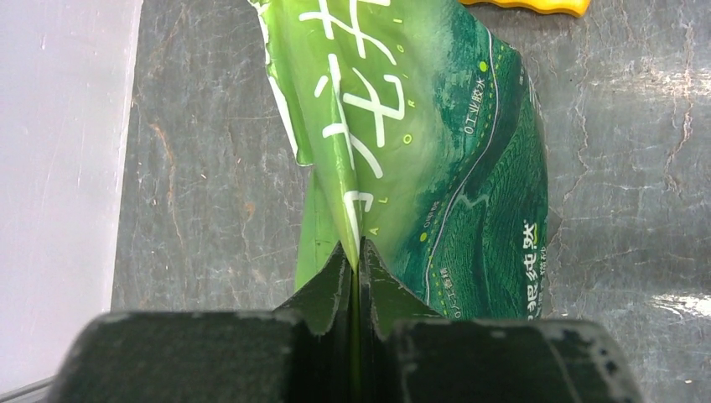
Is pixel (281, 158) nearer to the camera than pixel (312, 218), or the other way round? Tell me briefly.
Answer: Should be pixel (312, 218).
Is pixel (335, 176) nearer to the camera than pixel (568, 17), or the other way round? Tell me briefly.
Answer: Should be pixel (335, 176).
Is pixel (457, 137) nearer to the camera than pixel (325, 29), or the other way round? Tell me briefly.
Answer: Should be pixel (325, 29).
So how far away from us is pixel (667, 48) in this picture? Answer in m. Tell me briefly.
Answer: The depth is 0.240 metres.
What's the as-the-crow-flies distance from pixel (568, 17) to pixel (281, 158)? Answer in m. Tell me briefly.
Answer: It comes to 0.289 metres.
